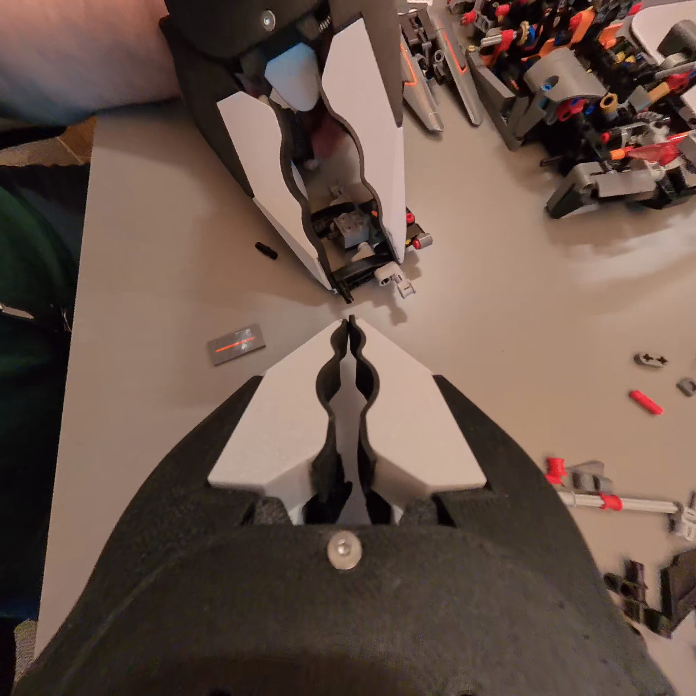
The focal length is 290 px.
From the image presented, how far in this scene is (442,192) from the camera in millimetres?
210

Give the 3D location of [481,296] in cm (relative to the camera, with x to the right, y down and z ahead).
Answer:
(8.5, -3.3, 18.5)

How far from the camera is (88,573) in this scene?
0.477 ft

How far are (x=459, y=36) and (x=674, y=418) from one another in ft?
1.11

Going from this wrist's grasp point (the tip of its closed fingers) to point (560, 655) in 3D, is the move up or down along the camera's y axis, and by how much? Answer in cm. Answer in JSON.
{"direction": "down", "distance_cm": 5.6}

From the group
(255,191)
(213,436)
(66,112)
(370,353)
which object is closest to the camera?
(213,436)

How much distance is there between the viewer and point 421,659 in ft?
0.13

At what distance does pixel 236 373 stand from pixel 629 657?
0.17 m

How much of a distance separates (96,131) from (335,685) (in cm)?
35.9

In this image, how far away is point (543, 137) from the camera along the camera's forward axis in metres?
0.22

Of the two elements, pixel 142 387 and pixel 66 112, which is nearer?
pixel 142 387

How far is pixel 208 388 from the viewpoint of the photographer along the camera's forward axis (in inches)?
6.79

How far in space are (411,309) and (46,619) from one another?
0.24m

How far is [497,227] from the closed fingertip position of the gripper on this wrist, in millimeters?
131

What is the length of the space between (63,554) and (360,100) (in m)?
0.26

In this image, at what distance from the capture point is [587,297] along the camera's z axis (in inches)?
7.18

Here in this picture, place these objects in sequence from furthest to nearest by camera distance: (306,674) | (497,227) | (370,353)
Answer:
(497,227) > (370,353) > (306,674)

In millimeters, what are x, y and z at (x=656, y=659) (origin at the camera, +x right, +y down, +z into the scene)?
(137, 138, 129)

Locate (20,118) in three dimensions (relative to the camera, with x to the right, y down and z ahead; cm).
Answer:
(-28.7, -20.1, 25.7)

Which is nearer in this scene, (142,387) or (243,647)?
(243,647)

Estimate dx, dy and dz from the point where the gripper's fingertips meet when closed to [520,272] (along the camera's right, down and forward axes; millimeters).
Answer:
(111, -34, 37)

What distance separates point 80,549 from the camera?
5.85 inches

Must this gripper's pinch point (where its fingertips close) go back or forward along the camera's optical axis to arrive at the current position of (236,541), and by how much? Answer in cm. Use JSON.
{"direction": "back", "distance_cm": 10.2}

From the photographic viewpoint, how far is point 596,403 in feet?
0.54

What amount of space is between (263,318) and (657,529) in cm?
23.7

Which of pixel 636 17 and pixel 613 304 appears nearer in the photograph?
pixel 613 304

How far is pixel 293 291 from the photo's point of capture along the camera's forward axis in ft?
0.62
